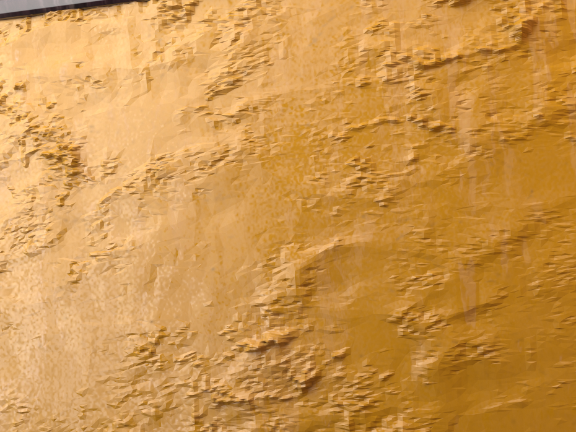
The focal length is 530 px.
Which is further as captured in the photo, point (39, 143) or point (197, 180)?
point (39, 143)

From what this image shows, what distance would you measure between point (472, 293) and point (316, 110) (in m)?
0.45

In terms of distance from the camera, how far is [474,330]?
0.89 m

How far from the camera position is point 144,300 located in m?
1.09

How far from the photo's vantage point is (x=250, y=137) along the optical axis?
1063mm

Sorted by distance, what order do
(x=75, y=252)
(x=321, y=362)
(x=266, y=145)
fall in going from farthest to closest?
(x=75, y=252)
(x=266, y=145)
(x=321, y=362)

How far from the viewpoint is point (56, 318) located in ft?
3.76

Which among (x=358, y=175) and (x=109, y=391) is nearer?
(x=358, y=175)

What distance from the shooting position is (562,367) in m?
0.84

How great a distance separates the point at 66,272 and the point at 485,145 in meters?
0.84

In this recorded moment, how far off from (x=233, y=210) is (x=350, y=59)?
1.17ft

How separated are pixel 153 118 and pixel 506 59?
26.7 inches

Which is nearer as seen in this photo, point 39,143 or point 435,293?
point 435,293

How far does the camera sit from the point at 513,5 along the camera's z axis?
3.05ft

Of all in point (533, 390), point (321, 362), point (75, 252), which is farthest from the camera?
point (75, 252)

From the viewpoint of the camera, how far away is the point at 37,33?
1222 millimetres

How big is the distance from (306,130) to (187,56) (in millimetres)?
280

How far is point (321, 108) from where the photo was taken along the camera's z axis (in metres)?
1.03

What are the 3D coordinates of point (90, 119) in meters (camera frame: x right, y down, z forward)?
(-0.38, -0.18, 1.17)

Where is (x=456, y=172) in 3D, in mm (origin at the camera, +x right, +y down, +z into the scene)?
(300, -82, 932)

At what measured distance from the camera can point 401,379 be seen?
3.03ft

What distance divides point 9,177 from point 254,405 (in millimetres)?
673

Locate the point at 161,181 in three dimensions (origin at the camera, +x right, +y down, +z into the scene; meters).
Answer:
(-0.24, -0.06, 1.11)
